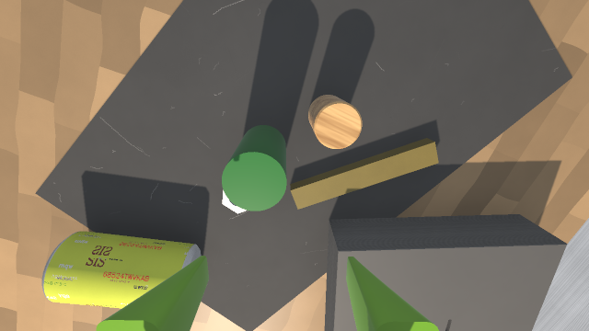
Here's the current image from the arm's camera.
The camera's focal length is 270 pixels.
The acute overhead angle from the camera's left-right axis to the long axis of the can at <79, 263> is 10 degrees.
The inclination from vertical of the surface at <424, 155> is 90 degrees.
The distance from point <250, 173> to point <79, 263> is 19.2 centimeters.
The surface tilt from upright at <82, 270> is 52 degrees.
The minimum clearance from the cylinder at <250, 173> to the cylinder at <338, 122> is 2.9 centimeters.
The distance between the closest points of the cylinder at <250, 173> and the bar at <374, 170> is 2.7 centimeters.
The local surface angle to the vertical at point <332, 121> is 90 degrees.
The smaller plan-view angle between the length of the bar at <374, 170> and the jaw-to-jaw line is 20 degrees.
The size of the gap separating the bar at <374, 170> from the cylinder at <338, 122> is 3.8 centimeters.
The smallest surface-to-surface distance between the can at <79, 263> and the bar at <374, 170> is 11.3 centimeters.
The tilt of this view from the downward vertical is 20 degrees.
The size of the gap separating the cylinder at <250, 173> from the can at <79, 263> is 10.1 centimeters.
